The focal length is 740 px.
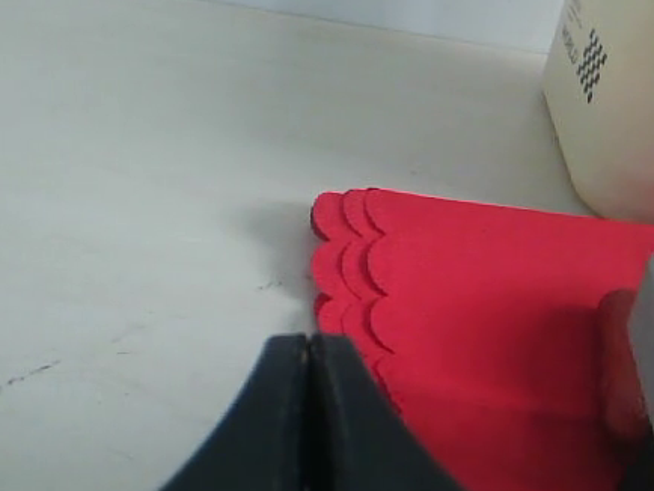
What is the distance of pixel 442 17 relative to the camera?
64.7 centimetres

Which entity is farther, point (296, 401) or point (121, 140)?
point (121, 140)

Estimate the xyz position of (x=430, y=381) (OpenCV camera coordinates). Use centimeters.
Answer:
(4.6, 6.0, 33.6)

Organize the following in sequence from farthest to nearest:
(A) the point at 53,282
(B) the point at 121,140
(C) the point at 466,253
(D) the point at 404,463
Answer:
(B) the point at 121,140
(C) the point at 466,253
(A) the point at 53,282
(D) the point at 404,463

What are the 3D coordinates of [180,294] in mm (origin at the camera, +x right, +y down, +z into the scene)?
(-72, 24, 364)

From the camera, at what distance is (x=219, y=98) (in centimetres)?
51.8

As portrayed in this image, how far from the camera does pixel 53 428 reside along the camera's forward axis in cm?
29.8

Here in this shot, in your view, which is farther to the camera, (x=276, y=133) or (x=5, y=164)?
(x=276, y=133)

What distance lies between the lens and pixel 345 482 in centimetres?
7.8

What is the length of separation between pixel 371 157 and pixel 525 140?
0.12 meters

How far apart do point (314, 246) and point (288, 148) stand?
0.10 metres

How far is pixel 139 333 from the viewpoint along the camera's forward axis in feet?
1.12

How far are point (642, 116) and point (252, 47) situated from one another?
30.3cm

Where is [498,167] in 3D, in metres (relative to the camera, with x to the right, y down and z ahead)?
(0.115, -0.052, 0.500)

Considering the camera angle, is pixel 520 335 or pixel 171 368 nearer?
pixel 171 368

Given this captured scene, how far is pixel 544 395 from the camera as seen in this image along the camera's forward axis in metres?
0.34

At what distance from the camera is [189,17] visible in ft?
2.01

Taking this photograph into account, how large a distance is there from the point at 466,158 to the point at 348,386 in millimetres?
422

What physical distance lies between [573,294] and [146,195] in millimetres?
239

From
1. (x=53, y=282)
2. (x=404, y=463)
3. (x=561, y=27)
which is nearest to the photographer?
(x=404, y=463)

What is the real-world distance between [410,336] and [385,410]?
26.2 centimetres

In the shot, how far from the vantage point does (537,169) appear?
50.6 centimetres

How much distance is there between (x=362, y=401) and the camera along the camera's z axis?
3.74 inches
